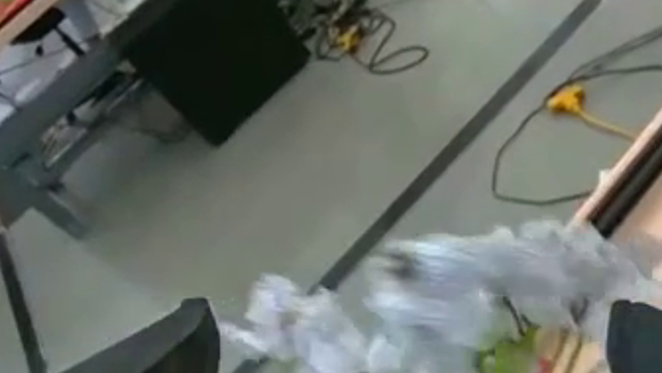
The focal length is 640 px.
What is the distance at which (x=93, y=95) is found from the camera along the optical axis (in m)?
2.943

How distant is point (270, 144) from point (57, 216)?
106.1cm

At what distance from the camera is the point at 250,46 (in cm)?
268.9

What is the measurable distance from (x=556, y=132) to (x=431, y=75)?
24.70 inches

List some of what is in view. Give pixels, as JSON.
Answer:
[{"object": "white flowers", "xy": [456, 372]}]

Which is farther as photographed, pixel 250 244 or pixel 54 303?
pixel 54 303

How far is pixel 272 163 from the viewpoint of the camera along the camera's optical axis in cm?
250.4

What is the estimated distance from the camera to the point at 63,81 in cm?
272.5

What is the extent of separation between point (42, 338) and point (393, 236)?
61.70 inches

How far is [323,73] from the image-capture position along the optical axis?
273.5 centimetres

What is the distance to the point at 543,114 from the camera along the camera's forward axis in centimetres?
190.6

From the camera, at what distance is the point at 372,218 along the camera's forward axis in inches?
78.93

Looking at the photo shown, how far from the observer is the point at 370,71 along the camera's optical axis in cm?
256.2

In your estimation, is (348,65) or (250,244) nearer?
(250,244)

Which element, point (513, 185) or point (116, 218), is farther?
point (116, 218)

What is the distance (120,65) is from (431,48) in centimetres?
133.4

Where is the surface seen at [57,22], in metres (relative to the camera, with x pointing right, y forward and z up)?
(-1.244, 2.991, 0.747)

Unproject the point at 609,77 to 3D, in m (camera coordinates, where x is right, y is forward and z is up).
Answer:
(0.825, 1.854, 0.322)
